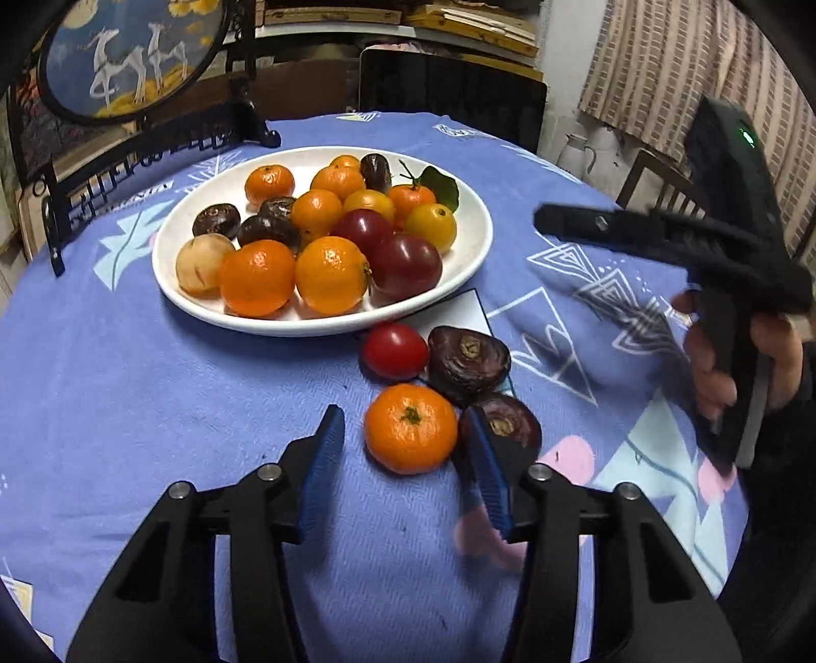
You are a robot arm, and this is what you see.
Scanning sideways across the image, starting from which edge, right or left, would the white plate at (177, 229) turn up later?
(A) right
(B) left
A
Suppose a hand passes sideways just in front of the lens, blocking the tan round fruit at (199, 261) later than the small red tomato at (395, 351). From which side, right or left, did it enter?
(A) right
(B) left
A
If one person said the small red tomato at (395, 351) is left of the tan round fruit at (199, 261) and another said the tan round fruit at (199, 261) is left of the small red tomato at (395, 351), which claim would be right, the second claim or the first claim?
(A) the first claim
(B) the second claim
B
